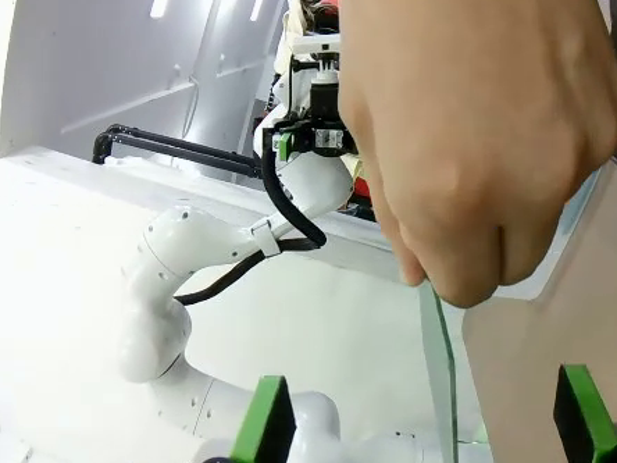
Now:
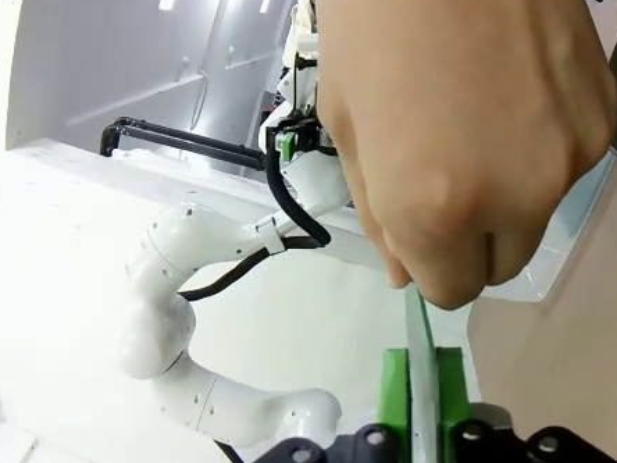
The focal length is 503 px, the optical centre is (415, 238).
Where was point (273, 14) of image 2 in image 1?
[263, 22]
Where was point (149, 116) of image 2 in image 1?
[141, 123]
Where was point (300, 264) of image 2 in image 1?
[294, 268]
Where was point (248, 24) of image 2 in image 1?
[238, 32]
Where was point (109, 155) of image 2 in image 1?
[102, 162]
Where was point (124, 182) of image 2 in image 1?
[118, 189]
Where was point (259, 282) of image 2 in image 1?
[254, 286]
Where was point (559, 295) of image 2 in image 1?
[553, 294]
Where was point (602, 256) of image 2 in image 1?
[596, 254]
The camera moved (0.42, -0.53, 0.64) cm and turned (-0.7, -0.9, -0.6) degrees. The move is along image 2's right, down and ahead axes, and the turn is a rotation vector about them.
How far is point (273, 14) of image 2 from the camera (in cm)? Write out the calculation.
In image 1: (263, 22)
Lens distortion: too large to triangulate
Depth ≈ 527.1 cm
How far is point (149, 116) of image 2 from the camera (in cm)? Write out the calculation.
In image 1: (141, 123)
Lens distortion: too large to triangulate
Depth ≈ 304.1 cm
